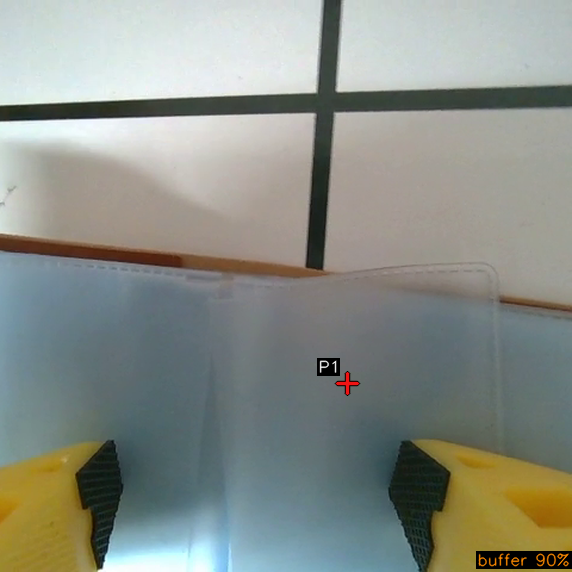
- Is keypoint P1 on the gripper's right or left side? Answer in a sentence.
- That's right.
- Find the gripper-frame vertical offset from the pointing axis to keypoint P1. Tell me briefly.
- Should be 0.6 inches up.
